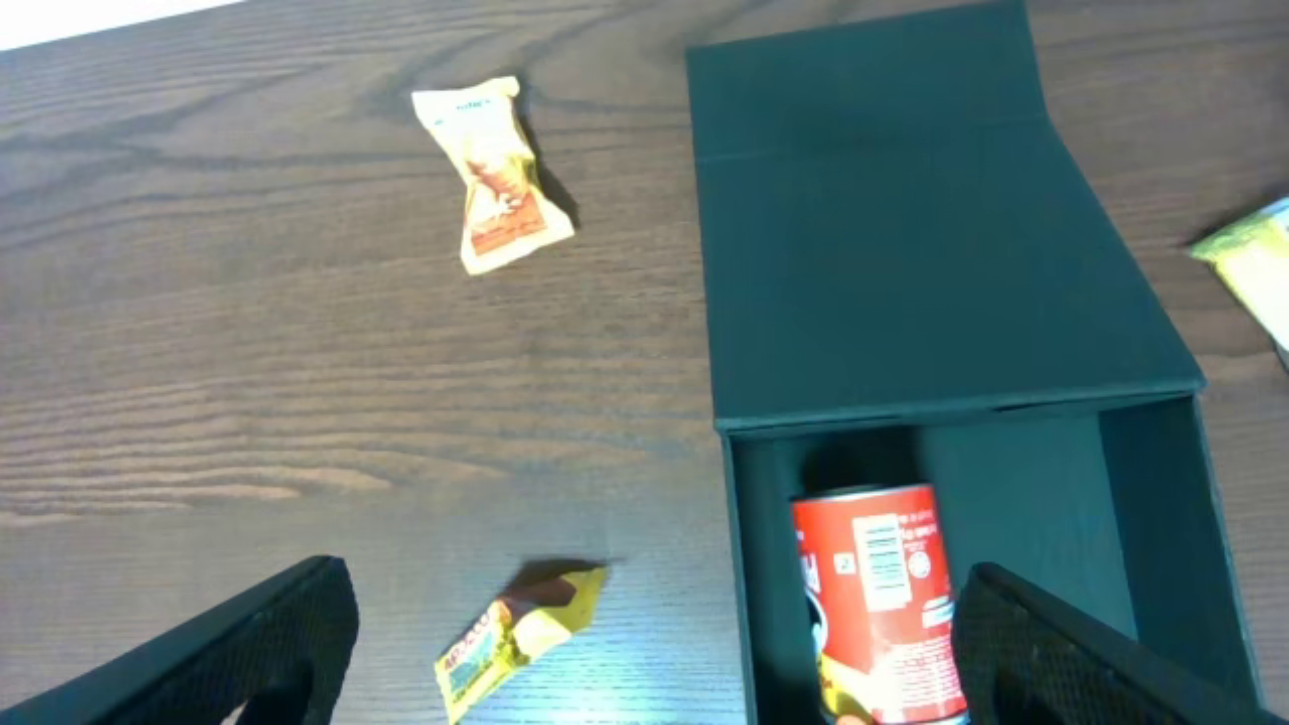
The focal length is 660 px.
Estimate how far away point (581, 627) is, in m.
0.326
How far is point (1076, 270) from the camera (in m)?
0.304
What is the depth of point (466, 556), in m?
0.377
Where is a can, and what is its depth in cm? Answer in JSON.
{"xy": [871, 540], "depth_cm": 27.8}
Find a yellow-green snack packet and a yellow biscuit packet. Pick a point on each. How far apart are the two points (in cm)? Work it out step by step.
Yellow-green snack packet: pixel (530, 621), depth ≈ 32.7 cm
Yellow biscuit packet: pixel (516, 222), depth ≈ 37.3 cm
Gap across the image ≈ 21.0 cm
Depth gap = 37.3 - 32.7 = 4.6 cm
Total distance = √(gap across the image² + depth gap²) = √(21.0² + 4.6²) = 21.5 cm
